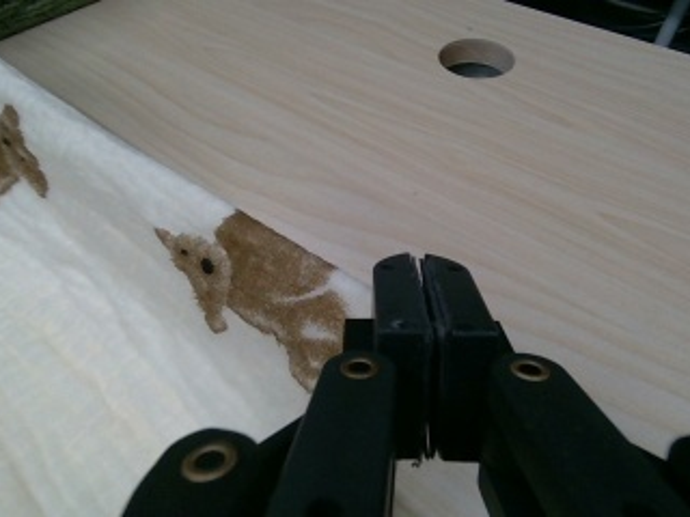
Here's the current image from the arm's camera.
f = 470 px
Depth to the surface at (x=464, y=371), please. Give it in m.
0.074 meters
Find the depth of the surface at (x=440, y=134). Give it in m.
0.258 meters
Estimate the camera's range to the surface at (x=61, y=444). Give it in m.
0.169 meters
So how far away from us is the surface at (x=587, y=390) in this picture? Give it in m.
0.166 meters
